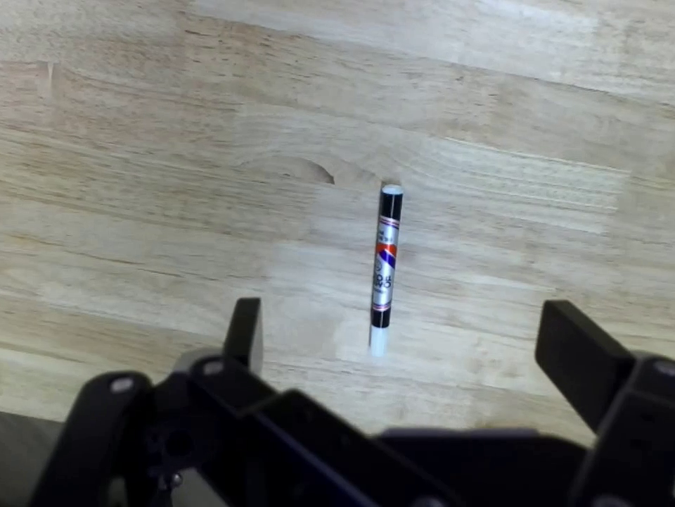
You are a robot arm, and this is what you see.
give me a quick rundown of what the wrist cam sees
A marker lies on a light wood surface, roughly lined up with the camera's vertical. The black gripper's jaws are open at the bottom left and right of the view. Nothing else is sitting on the wood.

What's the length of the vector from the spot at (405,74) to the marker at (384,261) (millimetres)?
About 140 mm, straight-line.

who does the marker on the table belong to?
Can't tell who owns it from the photo.

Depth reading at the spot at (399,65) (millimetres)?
376 mm.

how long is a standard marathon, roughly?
A marathon is about 42.2 km long.

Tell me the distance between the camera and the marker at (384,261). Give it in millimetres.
410 mm.

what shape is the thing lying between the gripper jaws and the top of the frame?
long, thin cylinder

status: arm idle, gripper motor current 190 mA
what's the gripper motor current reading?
The gripper motor current is 190 mA.

